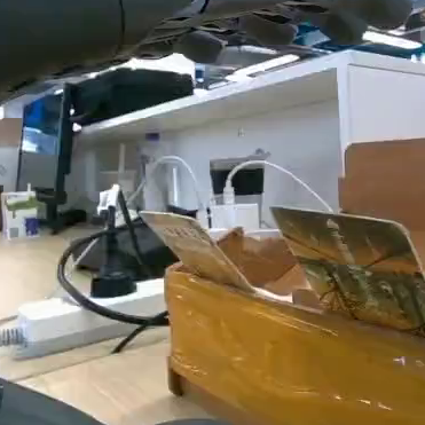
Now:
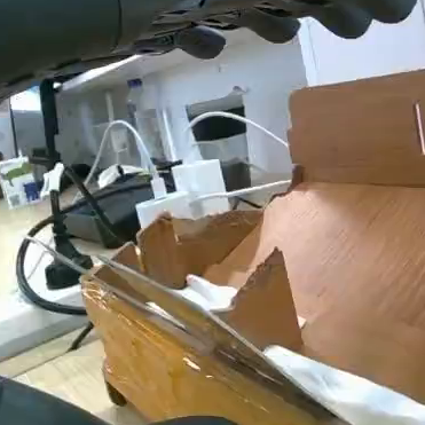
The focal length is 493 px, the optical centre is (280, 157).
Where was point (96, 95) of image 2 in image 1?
[108, 145]
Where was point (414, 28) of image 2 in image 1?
out of view
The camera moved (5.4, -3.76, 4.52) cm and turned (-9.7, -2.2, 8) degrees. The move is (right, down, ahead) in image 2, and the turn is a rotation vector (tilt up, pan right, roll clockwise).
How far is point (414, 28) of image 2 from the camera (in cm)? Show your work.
In image 1: out of view, so can't triangulate
Depth by eye ≈ 58.0 cm
